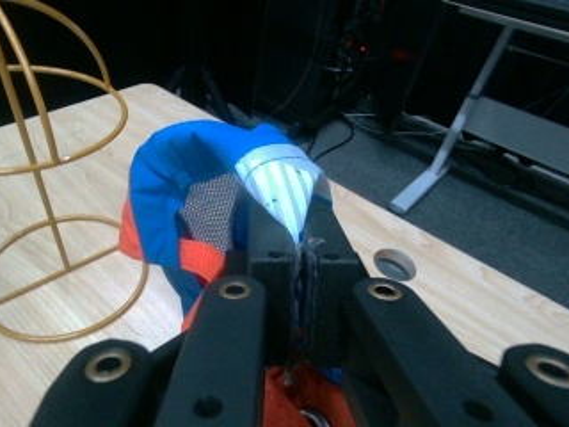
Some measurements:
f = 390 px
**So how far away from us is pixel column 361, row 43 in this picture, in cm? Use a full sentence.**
Pixel column 361, row 43 lies at roughly 193.3 centimeters from the camera.

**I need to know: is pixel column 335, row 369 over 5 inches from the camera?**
No.

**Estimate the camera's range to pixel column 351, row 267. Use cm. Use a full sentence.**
The range from the camera to pixel column 351, row 267 is 8.1 centimeters.

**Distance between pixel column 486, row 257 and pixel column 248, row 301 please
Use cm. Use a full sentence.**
In the real scene, pixel column 486, row 257 and pixel column 248, row 301 are separated by 156.4 centimeters, point to point.

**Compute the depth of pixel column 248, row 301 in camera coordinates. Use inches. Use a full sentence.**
The camera sees pixel column 248, row 301 at a depth of 2.7 inches.

